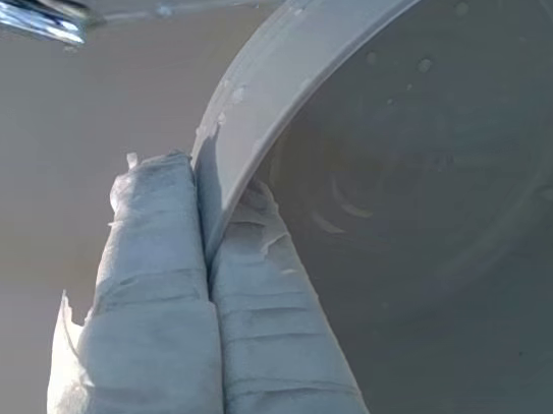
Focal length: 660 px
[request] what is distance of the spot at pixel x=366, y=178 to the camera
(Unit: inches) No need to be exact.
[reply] about 7 inches
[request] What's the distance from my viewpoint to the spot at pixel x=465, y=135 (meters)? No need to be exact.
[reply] about 0.18 meters
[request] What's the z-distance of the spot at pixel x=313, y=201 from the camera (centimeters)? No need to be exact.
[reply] about 18 centimeters
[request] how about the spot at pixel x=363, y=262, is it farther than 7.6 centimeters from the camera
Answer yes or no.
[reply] yes
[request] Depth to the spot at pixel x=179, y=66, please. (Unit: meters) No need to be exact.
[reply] about 0.49 meters
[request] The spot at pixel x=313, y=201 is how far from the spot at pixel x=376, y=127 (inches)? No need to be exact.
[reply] about 1 inch
